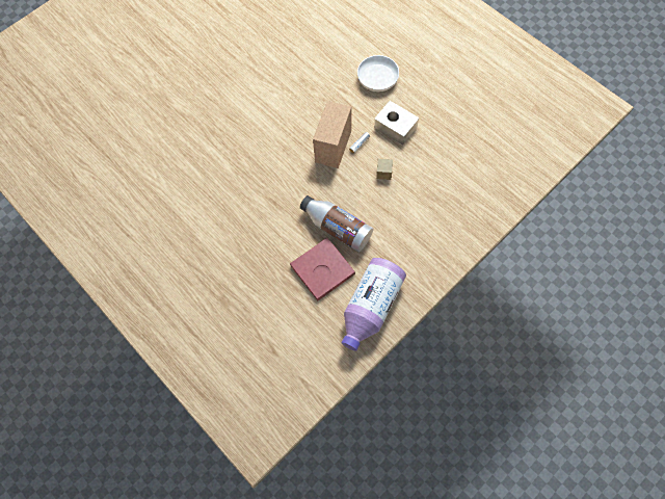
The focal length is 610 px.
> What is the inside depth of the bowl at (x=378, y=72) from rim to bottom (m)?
0.02 m
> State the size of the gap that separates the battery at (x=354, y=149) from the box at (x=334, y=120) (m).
0.01 m
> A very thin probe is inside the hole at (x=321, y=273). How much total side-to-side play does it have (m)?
0.03 m
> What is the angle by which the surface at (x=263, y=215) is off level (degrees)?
0°
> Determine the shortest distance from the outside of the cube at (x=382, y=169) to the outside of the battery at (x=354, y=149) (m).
0.05 m
